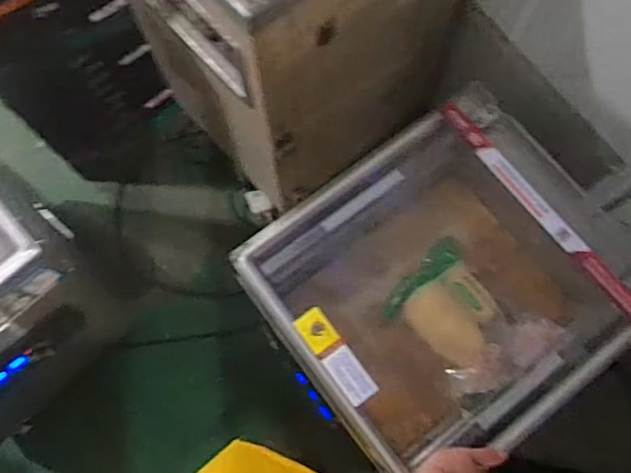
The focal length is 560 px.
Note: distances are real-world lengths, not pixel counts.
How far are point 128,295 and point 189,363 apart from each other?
0.230 metres

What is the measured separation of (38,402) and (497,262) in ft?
3.685

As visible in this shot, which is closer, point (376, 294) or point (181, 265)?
point (376, 294)

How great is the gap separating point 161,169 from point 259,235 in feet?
2.681

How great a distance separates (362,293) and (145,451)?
842mm

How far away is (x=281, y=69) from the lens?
32.07 inches

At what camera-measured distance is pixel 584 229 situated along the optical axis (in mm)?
819

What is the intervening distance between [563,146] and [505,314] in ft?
1.420

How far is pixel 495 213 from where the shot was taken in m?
0.868

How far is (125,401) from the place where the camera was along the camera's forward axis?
1389 millimetres

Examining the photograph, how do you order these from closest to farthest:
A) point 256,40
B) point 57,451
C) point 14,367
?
point 256,40 < point 14,367 < point 57,451

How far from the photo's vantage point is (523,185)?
82.1 centimetres

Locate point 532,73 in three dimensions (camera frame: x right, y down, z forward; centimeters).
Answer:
(40.9, -30.8, 105.0)

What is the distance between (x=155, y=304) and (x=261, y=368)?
31.3 centimetres

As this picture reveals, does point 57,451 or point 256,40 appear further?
point 57,451

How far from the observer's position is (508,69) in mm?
1101

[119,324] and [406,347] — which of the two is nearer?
[406,347]

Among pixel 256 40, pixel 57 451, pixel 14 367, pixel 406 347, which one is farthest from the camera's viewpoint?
pixel 57 451

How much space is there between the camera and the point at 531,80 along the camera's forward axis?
1061 mm

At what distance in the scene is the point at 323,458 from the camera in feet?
4.372

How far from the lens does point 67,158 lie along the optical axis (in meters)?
1.437

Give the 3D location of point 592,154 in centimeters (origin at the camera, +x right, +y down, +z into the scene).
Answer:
(50.2, -14.9, 101.2)

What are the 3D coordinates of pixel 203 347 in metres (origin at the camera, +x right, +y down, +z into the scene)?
(-0.284, 0.280, 1.413)
